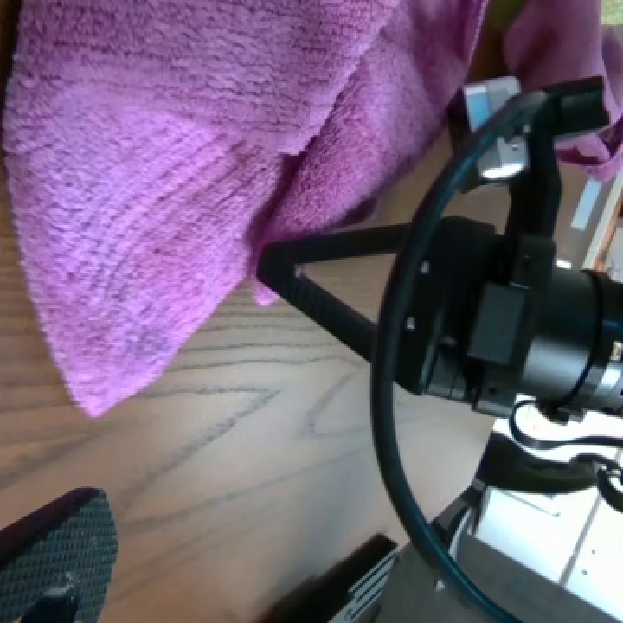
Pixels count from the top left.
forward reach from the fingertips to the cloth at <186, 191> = 12 cm.
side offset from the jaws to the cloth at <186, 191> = Left: 6 cm.
